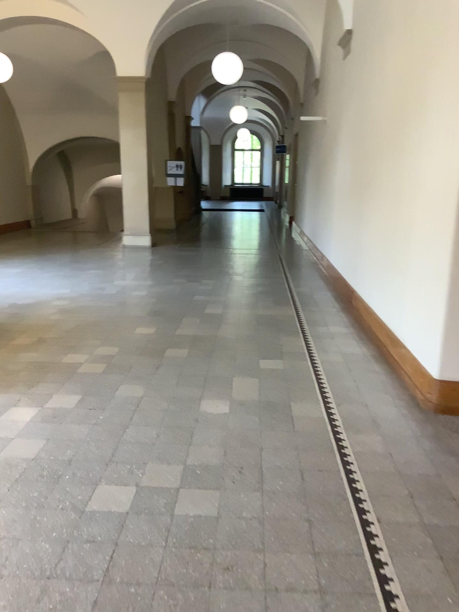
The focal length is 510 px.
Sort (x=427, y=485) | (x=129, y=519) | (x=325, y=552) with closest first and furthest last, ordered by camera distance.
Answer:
1. (x=325, y=552)
2. (x=129, y=519)
3. (x=427, y=485)

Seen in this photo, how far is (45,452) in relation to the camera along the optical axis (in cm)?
272

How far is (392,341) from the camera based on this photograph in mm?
4273

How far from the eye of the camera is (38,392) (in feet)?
11.3

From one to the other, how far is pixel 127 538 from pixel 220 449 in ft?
2.65

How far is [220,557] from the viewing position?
2.01 metres

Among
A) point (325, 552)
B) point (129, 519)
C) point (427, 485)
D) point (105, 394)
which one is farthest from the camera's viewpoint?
point (105, 394)

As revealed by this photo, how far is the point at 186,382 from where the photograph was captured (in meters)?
3.67

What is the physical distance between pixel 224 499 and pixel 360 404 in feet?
4.53

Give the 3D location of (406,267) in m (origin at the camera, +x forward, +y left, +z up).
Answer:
(4.08, -1.42, 0.25)

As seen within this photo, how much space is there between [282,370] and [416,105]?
237 cm

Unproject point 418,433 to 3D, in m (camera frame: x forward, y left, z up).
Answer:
(3.01, -1.12, -0.79)

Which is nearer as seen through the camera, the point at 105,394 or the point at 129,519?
the point at 129,519

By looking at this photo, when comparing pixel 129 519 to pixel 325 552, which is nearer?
pixel 325 552

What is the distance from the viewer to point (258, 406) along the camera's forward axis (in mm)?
3326

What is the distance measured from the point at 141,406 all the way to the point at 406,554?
5.94ft

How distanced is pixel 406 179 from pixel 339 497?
112 inches

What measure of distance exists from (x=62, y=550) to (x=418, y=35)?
4301 mm

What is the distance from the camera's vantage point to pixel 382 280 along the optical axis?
191 inches

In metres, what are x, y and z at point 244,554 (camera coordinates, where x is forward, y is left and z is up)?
(2.02, -0.06, -1.01)

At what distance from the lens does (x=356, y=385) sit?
3.68 metres

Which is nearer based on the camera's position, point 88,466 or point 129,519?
point 129,519

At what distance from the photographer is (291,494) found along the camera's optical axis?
2.39 meters
